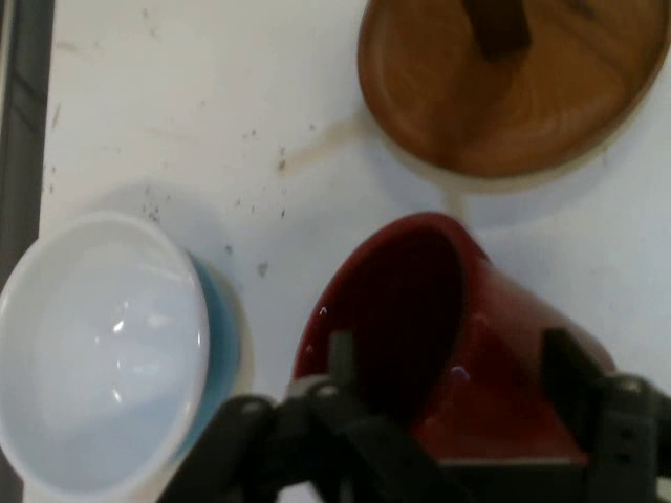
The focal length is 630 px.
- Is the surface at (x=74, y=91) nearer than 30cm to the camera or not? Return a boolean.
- false
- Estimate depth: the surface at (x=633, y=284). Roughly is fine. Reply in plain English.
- Around 28cm.
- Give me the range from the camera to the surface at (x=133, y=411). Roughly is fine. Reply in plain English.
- About 35cm.
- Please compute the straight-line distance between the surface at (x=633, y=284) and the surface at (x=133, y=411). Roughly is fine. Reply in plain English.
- It comes to 26cm.
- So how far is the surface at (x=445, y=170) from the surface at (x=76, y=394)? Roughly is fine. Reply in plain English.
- approx 23cm
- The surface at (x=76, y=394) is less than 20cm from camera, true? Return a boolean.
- false
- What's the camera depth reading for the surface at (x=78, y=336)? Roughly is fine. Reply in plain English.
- I'd estimate 36cm.
